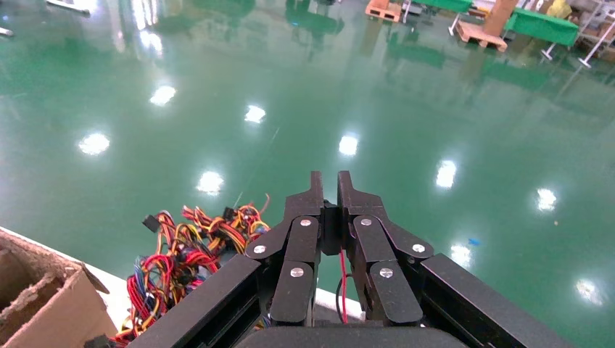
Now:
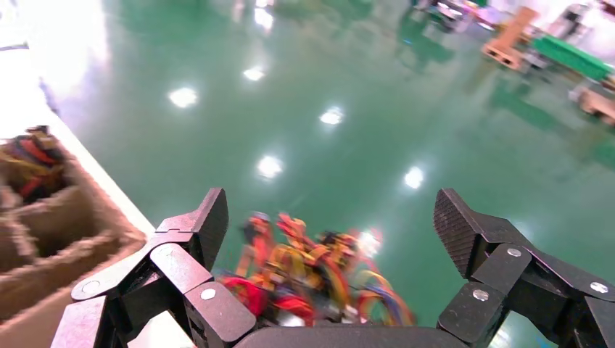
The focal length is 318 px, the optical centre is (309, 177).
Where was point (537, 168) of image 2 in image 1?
[441, 102]
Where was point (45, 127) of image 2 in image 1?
out of view
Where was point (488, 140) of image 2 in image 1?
[395, 91]
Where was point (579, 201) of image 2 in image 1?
[481, 118]
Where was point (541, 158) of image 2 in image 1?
[443, 92]
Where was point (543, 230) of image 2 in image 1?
[458, 153]
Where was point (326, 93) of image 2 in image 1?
[239, 93]
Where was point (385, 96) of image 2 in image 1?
[293, 80]
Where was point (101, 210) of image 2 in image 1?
[36, 260]
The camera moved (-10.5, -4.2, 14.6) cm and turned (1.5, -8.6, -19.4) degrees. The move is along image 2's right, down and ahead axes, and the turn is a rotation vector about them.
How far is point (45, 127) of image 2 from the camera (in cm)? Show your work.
Match in image 1: out of view, so can't triangulate
Estimated depth ≈ 47.8 cm
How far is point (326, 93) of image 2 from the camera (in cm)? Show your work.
Match in image 1: (239, 93)
Lens distortion: small
With the camera's turn undone = (239, 93) rotated by (-1.5, 8.6, 19.4) degrees = (317, 93)
Parallax in x = 317 - 326 = -9 px, too small to triangulate
Estimated depth ≈ 280.0 cm
